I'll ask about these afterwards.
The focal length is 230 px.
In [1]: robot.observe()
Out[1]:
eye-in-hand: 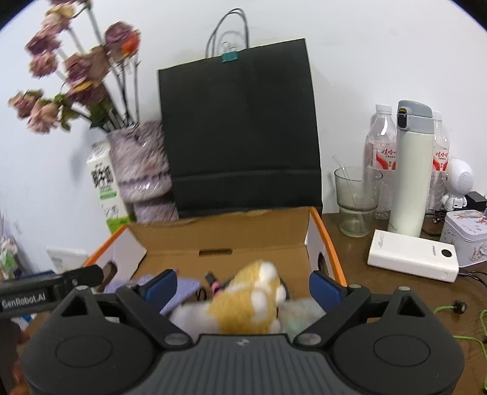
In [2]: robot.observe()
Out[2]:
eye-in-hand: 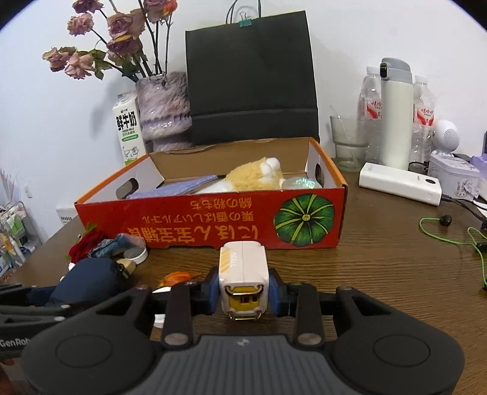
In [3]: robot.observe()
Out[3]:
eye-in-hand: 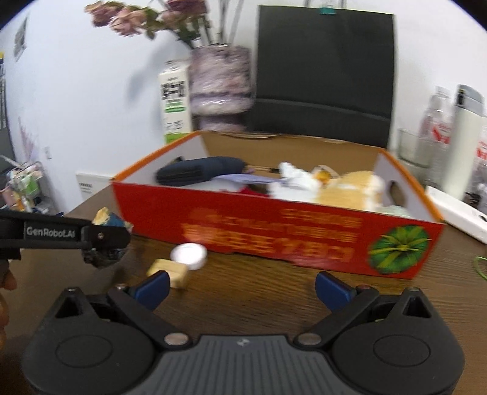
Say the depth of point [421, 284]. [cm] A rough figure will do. 17
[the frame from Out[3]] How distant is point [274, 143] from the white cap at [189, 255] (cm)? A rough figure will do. 25
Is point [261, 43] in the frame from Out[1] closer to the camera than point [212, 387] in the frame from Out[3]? no
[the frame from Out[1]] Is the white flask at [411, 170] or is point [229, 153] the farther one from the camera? point [229, 153]
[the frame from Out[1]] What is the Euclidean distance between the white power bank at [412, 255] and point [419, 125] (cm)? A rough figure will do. 18
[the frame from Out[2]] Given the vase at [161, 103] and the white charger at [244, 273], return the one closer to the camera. white charger
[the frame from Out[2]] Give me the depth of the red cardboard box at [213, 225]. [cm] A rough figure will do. 23
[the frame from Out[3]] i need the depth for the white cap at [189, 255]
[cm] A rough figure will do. 20
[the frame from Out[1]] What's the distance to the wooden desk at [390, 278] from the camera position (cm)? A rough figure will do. 26
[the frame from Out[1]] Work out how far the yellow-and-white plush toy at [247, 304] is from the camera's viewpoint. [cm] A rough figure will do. 18
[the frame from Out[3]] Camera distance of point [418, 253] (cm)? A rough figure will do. 16
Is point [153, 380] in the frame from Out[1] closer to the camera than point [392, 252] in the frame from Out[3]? yes
